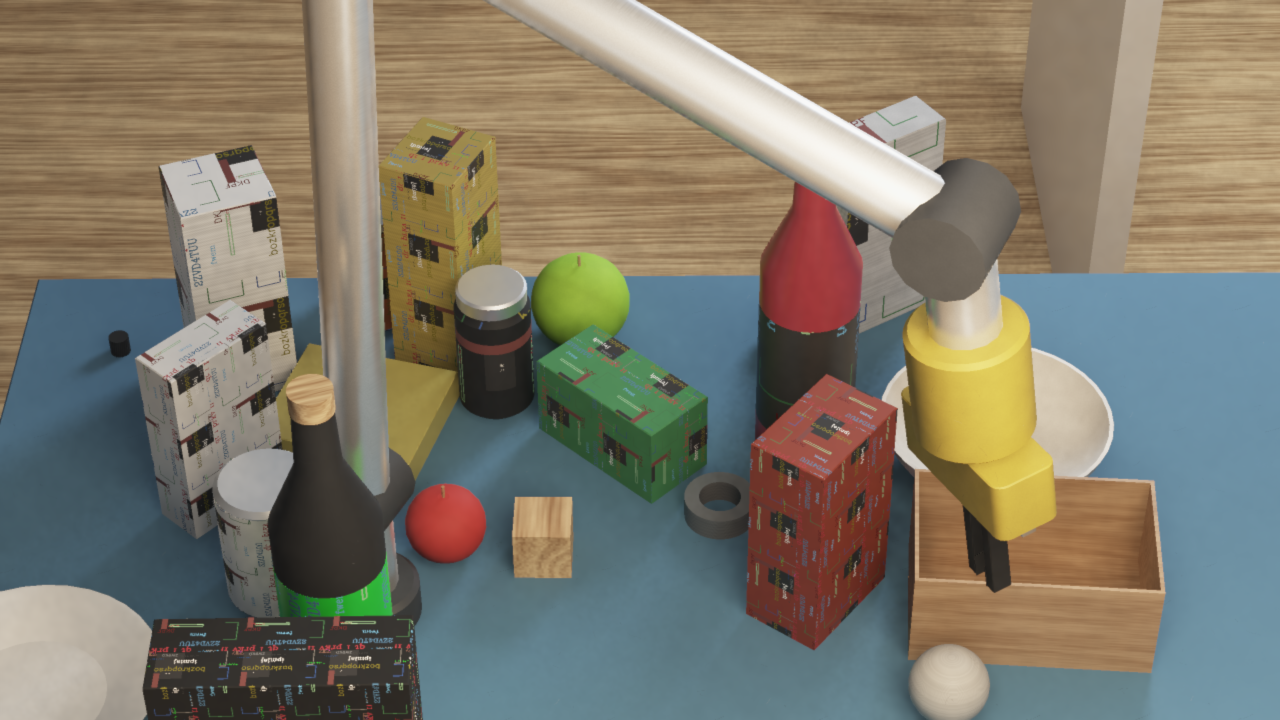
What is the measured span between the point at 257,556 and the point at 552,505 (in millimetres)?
224

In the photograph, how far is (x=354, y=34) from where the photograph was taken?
61.72 inches

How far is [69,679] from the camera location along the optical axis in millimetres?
1880

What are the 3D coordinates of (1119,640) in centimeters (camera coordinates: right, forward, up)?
(34.0, 186.4, -19.9)

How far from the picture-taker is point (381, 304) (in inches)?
68.02

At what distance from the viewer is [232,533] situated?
1.874 metres

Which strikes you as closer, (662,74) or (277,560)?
(662,74)

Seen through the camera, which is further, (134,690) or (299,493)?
(134,690)

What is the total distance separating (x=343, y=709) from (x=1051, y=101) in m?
2.005

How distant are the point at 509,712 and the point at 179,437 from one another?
31.8cm

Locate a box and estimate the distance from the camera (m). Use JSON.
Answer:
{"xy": [206, 408], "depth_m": 1.930}

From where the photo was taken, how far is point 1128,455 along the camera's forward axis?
205.6 cm

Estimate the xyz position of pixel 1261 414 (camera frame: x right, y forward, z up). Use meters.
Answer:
(0.494, 2.091, -0.043)

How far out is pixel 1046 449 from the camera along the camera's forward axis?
205.4 centimetres

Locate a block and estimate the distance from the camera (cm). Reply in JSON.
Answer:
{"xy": [543, 537], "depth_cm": 193.2}

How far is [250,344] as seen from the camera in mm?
1935

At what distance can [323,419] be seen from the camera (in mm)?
1667

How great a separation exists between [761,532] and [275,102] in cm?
199.7

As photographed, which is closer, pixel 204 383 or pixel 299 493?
pixel 299 493
